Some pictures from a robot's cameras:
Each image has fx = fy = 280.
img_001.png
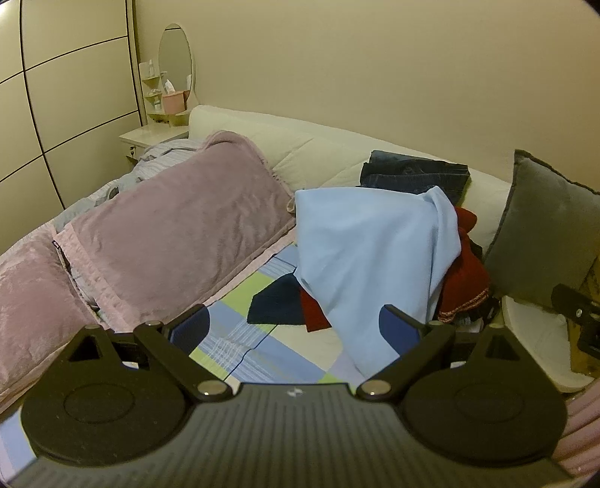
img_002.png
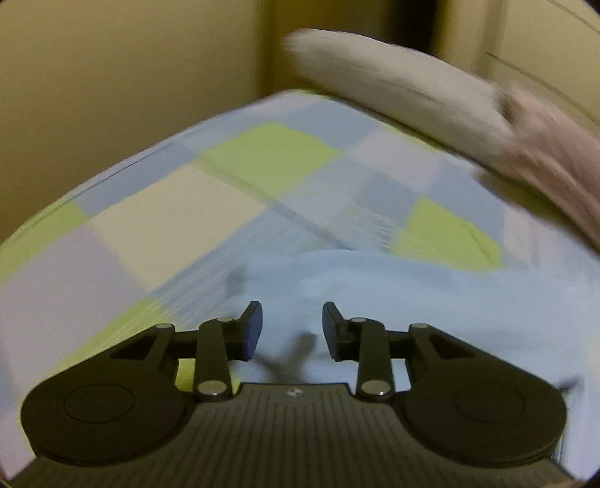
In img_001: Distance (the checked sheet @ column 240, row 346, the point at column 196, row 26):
59.9 in
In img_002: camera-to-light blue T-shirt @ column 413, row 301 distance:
9.7 in
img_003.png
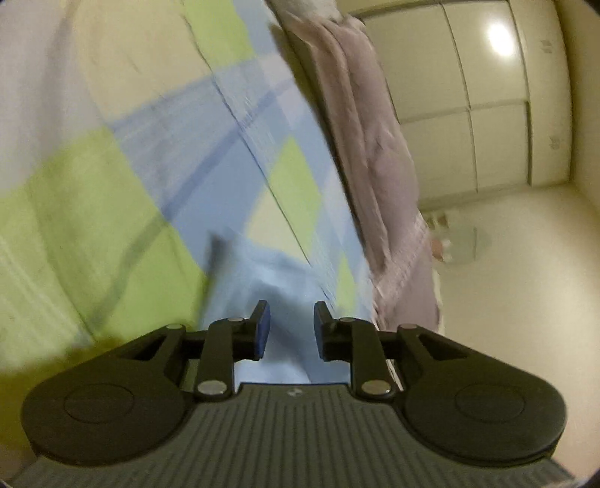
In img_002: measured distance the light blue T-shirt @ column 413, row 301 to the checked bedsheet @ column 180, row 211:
10.5 in
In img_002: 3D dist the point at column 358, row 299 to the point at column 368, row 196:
6.4 in
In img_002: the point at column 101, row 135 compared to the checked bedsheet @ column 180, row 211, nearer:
the checked bedsheet @ column 180, row 211
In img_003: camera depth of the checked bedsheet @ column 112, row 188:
5.3 in
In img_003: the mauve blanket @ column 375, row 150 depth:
26.0 in
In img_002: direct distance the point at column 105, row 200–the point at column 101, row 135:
30.2 in
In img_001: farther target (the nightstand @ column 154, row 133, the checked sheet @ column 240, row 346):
the nightstand
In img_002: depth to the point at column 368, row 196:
14.0 in
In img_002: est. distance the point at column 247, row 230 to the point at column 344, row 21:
71.8 in
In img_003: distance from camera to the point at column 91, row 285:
4.5 in
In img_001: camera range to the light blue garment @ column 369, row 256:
19.7 in
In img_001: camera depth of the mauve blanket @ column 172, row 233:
28.4 in
